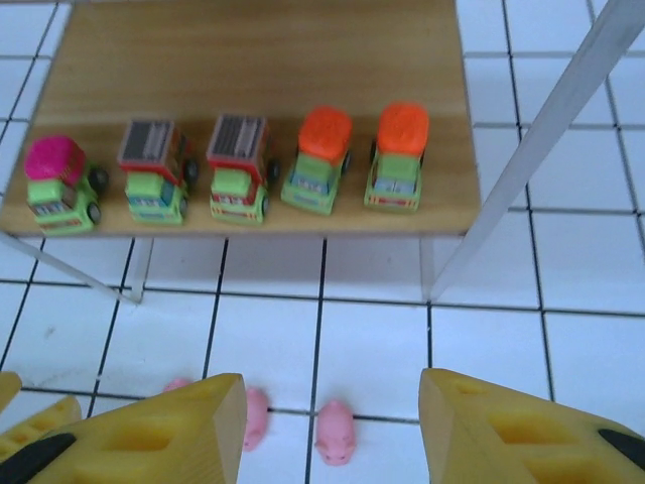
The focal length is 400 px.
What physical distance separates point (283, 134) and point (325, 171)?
0.059 m

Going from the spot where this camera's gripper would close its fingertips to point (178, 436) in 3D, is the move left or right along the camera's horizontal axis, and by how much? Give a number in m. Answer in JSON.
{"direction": "left", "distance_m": 0.025}

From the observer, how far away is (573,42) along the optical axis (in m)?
0.459

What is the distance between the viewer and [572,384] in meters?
0.332

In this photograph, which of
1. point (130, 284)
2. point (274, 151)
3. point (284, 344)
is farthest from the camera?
point (130, 284)

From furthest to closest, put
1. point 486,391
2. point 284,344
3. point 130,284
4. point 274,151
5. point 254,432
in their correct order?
point 130,284 → point 284,344 → point 254,432 → point 274,151 → point 486,391

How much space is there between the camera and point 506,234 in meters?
0.383

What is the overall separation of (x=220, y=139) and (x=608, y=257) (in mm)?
364

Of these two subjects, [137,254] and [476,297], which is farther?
[137,254]

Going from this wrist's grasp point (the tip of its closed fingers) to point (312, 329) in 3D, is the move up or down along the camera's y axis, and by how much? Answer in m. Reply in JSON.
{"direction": "down", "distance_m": 0.042}

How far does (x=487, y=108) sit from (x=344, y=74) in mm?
245

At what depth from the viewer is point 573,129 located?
41.8 cm

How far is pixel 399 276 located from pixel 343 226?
0.559 feet

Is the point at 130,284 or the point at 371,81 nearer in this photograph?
the point at 371,81

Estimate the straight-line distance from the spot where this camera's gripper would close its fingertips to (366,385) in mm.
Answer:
268

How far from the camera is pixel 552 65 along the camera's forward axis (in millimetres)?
450

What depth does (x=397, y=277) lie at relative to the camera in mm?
376

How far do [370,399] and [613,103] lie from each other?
40.6cm

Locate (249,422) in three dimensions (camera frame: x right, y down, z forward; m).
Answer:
(-0.058, 0.141, 0.317)

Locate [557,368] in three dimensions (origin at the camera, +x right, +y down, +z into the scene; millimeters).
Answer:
(201, 104, 337)

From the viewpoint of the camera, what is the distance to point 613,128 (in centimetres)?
41.5

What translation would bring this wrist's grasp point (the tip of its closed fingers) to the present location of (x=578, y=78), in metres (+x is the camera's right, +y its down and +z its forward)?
(0.069, -0.081, 0.015)

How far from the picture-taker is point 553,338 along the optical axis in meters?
0.346

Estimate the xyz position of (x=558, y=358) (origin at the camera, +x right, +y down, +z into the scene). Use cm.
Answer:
(20.4, 9.7, 34.0)

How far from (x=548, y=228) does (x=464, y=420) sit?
1.227 feet

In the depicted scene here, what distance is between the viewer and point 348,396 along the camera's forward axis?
34.2cm

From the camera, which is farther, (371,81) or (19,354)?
(19,354)
